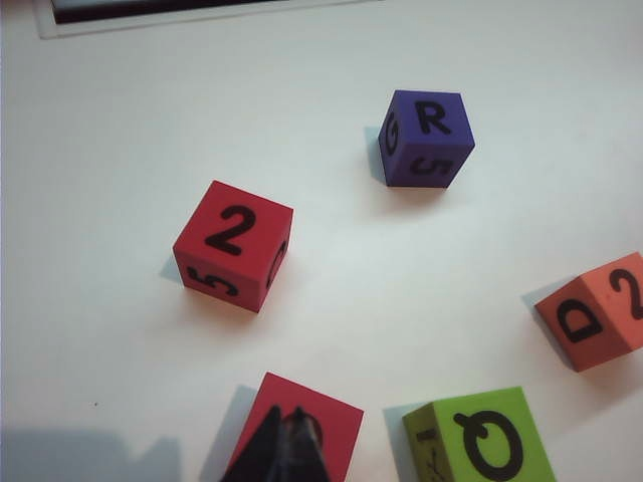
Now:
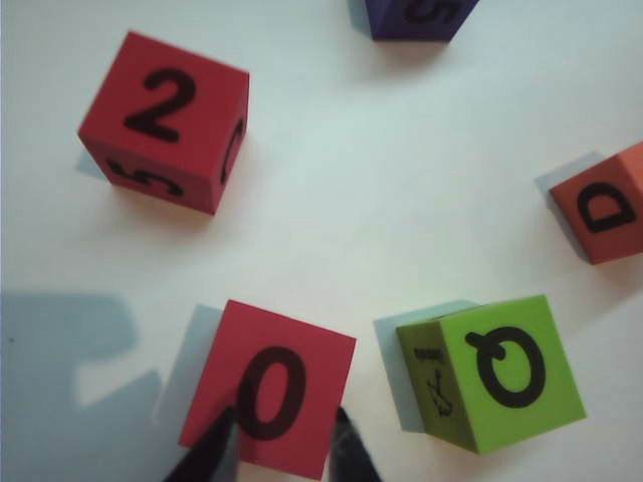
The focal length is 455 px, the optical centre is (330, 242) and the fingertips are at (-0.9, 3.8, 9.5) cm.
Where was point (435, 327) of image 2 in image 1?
[429, 408]
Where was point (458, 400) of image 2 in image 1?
[448, 473]
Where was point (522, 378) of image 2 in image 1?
[503, 455]
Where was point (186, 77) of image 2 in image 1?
[249, 211]
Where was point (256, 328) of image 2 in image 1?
[286, 397]
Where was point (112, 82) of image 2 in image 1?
[199, 214]
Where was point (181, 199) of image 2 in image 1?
[235, 299]
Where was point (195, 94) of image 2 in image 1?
[254, 223]
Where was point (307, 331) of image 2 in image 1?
[326, 402]
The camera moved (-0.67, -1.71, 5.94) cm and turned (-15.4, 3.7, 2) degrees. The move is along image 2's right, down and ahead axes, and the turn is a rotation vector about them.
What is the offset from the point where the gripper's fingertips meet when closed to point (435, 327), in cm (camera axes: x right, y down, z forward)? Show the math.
In image 1: (429, 408)
Lens distortion: small
Without the rotation = (429, 408) rotated by (15.4, -3.7, -2) degrees = (397, 275)
Shift in y = 275 - 327 = -52 px
Pixels from centre = 275 - 242 = 33 px
Depth = (focal length * move down - pixels from centre * move ahead) / shift = (455 * (-1.71) - 33 * 5.94) / (-52) = (-778.05 - 196.02) / (-52) = -974.07 / (-52) = 18.7 cm
Right of the camera = (x - centre x) * depth / focal length = (435 - 330) * 18.7 / 455 = 4.3 cm
Down from the camera = (y - centre y) * depth / focal length = (327 - 242) * 18.7 / 455 = 3.5 cm
Offset = (right, down, depth) - fingertips = (4.3, 3.5, 18.7) - (-0.9, 3.8, 9.5) = (5.2, -0.3, 9.2) cm
Between the fingers? no
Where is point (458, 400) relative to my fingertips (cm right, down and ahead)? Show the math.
In image 1: (448, 473)
Lens distortion: small
Without the rotation = (448, 473) rotated by (15.4, -3.7, -2) degrees = (413, 329)
Shift in y = 329 - 400 = -71 px
Pixels from centre = 329 - 242 = 87 px
Depth = (focal length * move down - pixels from centre * move ahead) / shift = (455 * (-1.71) - 87 * 5.94) / (-71) = (-778.05 - 516.78) / (-71) = -1294.83 / (-71) = 18.2 cm
Right of the camera = (x - centre x) * depth / focal length = (458 - 330) * 18.2 / 455 = 5.1 cm
Down from the camera = (y - centre y) * depth / focal length = (400 - 242) * 18.2 / 455 = 6.3 cm
Offset = (right, down, depth) - fingertips = (5.1, 6.3, 18.2) - (-0.9, 3.8, 9.5) = (6.0, 2.5, 8.7) cm
Between the fingers? no
